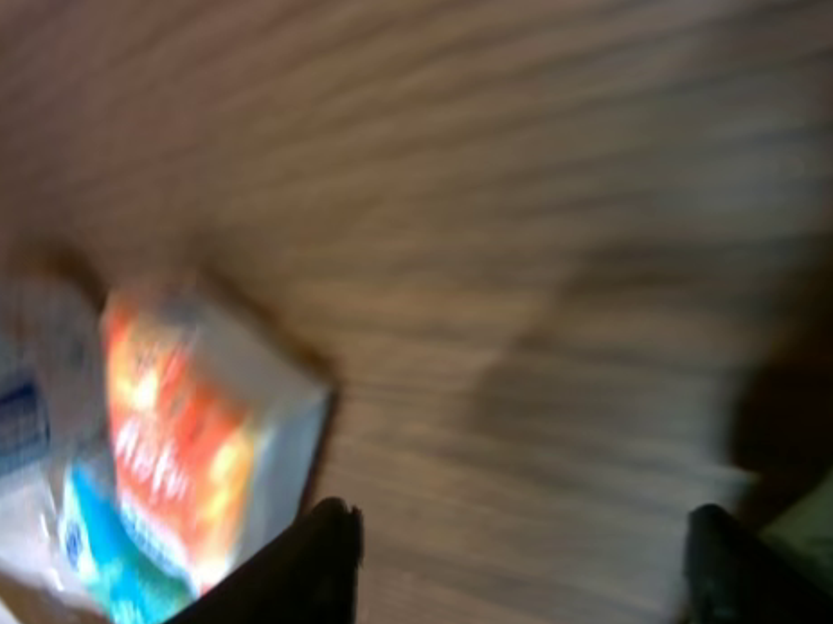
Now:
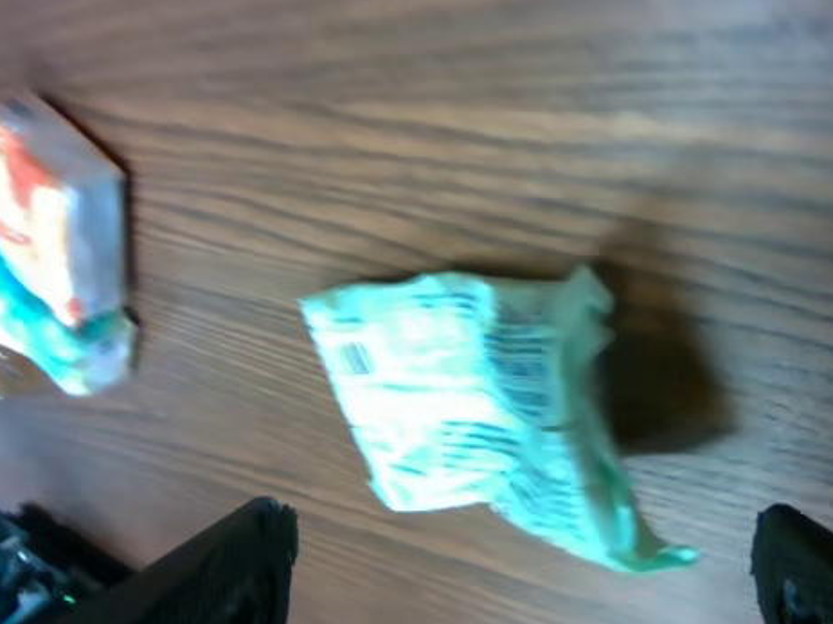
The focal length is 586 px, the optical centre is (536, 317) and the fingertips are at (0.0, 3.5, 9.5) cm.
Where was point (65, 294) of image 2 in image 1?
[214, 576]
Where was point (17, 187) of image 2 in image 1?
[179, 432]
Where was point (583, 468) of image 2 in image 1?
out of view
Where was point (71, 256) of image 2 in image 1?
[241, 524]
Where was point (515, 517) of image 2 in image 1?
out of view
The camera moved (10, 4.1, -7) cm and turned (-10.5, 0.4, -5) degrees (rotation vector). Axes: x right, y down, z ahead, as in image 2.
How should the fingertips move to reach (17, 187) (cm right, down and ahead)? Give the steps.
In image 1: (179, 432)
Lens distortion: small
Corrected for the turn = (179, 432) rotated by (10.5, -0.4, 5) degrees = (174, 292)
Shift in x = 174 - 17 = 157 px
Pixels from centre = 174 - 536 = -362 px
Depth = (focal length * move right - pixels from centre * move ahead) / shift = (586 * 10 - (-362) * (-7)) / 157 = (5860 - 2534) / 157 = 3326 / 157 = 21.2 cm
Right of the camera ~ -19.0 cm
Down from the camera ~ -4.8 cm
From the fingertips = (right, down, depth) - fingertips = (-19.0, -4.8, 21.2) - (0.0, 3.5, 9.5) = (-19.0, -8.3, 11.7) cm
Between the fingers? no
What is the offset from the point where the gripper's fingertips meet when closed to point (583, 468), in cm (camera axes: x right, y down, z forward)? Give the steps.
In image 1: out of view, so can't triangulate
Depth ~ 12.0 cm
Right of the camera = (x - centre x) * depth / focal length = (583 - 536) * 12.0 / 586 = 1.0 cm
Down from the camera = (y - centre y) * depth / focal length = (468 - 317) * 12.0 / 586 = 3.1 cm
From the fingertips = (right, down, depth) - fingertips = (1.0, 3.1, 12.0) - (0.0, 3.5, 9.5) = (1.0, -0.4, 2.5) cm
Between the fingers? no
